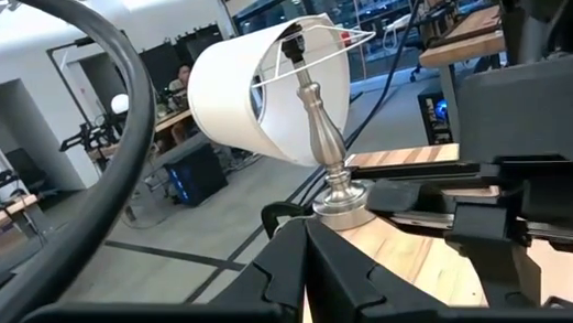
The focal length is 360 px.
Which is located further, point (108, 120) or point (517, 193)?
point (108, 120)

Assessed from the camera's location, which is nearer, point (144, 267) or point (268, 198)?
point (144, 267)

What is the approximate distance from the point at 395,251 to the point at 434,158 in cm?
28.8

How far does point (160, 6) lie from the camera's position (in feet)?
16.18

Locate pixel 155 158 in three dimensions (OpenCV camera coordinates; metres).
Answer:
(-1.298, -0.031, 3.475)

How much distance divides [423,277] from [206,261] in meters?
2.18

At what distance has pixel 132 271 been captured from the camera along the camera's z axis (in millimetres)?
2674

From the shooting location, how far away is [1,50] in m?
4.06

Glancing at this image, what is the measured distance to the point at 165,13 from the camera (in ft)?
16.30

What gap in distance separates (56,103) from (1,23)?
1.03 m

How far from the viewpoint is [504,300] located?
166mm

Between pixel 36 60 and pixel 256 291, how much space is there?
528.8cm

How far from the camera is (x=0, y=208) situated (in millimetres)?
2195

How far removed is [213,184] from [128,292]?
139.2 centimetres

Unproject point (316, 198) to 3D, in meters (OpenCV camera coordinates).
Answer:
(0.057, 0.073, 0.693)

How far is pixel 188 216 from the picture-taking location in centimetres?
332.8

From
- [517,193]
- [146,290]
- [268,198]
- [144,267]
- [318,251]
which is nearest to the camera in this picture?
[318,251]

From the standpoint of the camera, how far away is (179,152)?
134.79 inches

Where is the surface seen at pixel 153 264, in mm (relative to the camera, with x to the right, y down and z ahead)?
(-1025, 788, 2665)

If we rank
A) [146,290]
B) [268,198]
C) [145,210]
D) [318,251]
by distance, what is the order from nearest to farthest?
[318,251] < [146,290] < [268,198] < [145,210]

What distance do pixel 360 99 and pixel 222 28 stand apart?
232.8 cm

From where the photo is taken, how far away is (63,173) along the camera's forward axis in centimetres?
447.3

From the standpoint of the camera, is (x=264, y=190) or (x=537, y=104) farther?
(x=264, y=190)
